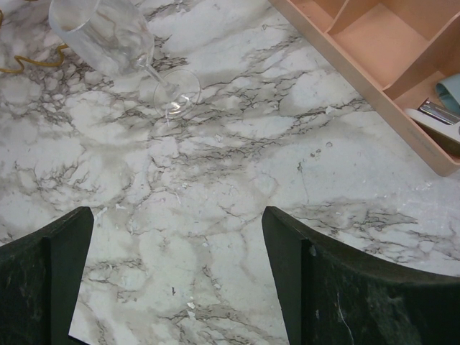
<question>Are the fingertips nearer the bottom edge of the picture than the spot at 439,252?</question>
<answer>No.</answer>
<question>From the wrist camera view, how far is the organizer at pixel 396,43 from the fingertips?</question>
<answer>The fingertips are 272 mm from the organizer at pixel 396,43.</answer>
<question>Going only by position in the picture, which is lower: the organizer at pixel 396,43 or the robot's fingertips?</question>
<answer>In the picture, the robot's fingertips appear lower than the organizer at pixel 396,43.</answer>
